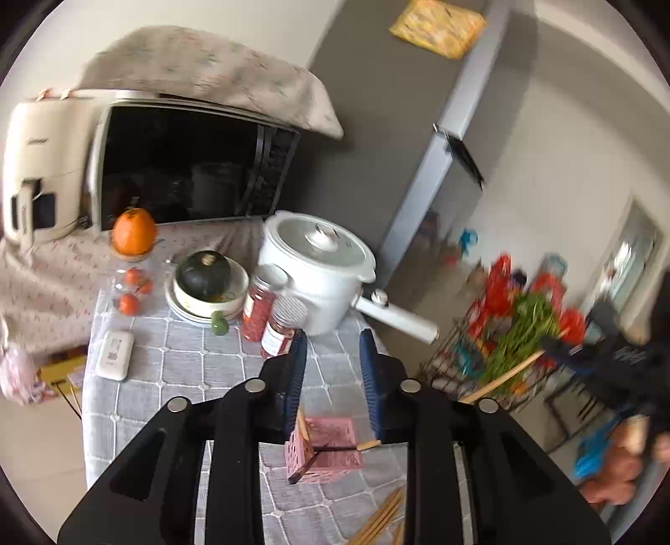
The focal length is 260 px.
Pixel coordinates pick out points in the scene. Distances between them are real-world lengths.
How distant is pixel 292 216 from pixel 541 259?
266.0cm

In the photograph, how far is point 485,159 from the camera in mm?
795

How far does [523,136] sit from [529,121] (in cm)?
22.6

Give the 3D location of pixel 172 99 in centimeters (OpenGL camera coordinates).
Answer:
(-28.4, 30.6, -30.7)

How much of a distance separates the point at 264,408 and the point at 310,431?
26.2 centimetres

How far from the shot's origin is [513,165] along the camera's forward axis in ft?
6.78

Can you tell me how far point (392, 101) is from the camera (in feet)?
1.90

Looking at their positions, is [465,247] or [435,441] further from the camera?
[465,247]

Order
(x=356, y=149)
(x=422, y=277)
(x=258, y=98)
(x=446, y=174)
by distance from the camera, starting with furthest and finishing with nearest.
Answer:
(x=422, y=277)
(x=356, y=149)
(x=446, y=174)
(x=258, y=98)

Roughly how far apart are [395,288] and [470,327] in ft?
0.91

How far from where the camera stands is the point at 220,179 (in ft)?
1.64

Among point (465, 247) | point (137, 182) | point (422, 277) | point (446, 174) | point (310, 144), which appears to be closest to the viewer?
point (137, 182)

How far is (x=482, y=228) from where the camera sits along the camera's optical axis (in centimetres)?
241.8

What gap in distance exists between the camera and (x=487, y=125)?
60.0cm

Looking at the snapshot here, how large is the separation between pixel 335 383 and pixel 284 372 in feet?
1.34

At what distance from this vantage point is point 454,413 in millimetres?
69

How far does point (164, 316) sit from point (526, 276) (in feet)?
9.45

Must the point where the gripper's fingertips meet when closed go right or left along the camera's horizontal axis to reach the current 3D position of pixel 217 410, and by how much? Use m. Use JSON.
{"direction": "left", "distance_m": 0.037}

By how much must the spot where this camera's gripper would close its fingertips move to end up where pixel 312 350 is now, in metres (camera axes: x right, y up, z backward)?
(-0.045, -0.120, -0.378)

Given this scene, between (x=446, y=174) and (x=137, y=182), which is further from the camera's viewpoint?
(x=446, y=174)

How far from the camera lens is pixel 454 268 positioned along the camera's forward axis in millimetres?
2608

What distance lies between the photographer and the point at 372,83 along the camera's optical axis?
0.60m

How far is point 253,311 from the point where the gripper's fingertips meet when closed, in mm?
331

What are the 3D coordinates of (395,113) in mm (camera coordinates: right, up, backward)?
(163, 431, -584)

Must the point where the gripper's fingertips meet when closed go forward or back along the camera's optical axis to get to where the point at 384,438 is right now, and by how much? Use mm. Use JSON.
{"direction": "back", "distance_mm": 61}

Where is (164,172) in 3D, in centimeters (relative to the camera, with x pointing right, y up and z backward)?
(-32.9, 19.5, -39.2)

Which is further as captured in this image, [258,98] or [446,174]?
[446,174]
